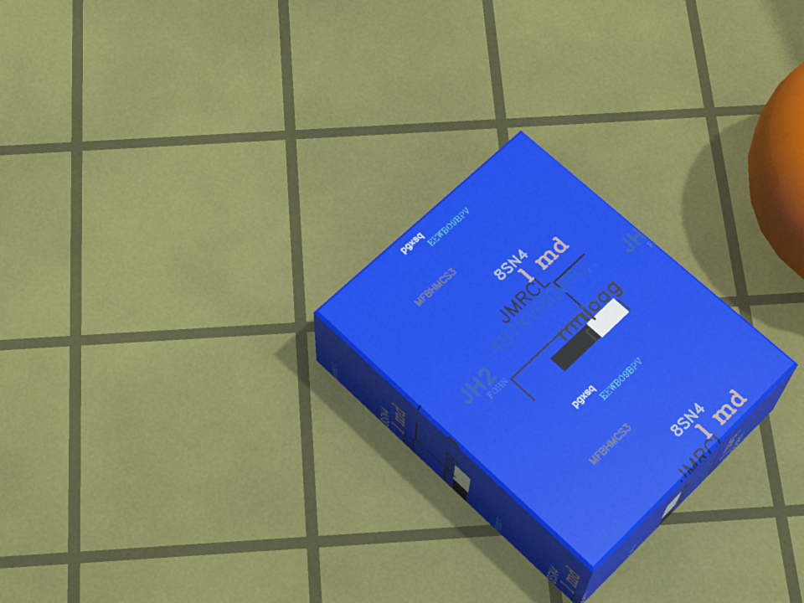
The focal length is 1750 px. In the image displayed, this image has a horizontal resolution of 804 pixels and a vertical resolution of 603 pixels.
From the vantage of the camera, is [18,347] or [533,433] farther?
[18,347]

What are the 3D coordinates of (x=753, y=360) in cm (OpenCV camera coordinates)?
(7.9, 1.3, 39.3)

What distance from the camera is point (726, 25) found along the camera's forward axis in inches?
18.40

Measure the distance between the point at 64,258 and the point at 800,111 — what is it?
0.593 feet

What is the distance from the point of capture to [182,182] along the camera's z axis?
0.444 metres

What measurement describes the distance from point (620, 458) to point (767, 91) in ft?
0.416

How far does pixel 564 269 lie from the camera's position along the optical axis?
402 mm

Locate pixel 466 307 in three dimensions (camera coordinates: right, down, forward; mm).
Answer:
(15, 1, 398)

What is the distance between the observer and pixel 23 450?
0.412 meters

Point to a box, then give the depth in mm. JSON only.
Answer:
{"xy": [549, 363], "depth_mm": 392}

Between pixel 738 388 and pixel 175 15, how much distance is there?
182 mm

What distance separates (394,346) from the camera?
39.3 centimetres

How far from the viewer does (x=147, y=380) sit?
42.0cm

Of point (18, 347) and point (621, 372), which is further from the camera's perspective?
point (18, 347)

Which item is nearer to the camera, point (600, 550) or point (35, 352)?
point (600, 550)

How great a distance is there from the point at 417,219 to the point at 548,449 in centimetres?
8.3

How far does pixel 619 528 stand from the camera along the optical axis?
0.376 m

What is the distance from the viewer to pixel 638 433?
1.264 ft
